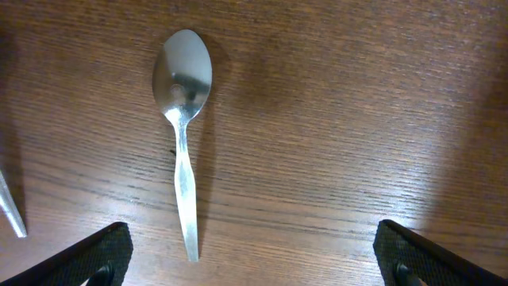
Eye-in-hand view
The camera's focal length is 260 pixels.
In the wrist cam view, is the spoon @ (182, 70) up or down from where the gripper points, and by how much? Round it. Up 2in
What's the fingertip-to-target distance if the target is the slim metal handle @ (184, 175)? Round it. 2in
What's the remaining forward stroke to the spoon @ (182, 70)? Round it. 2in
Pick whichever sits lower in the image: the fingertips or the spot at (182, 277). The spot at (182, 277)
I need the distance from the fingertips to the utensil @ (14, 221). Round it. 7in
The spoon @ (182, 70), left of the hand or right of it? Left
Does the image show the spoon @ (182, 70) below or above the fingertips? Above
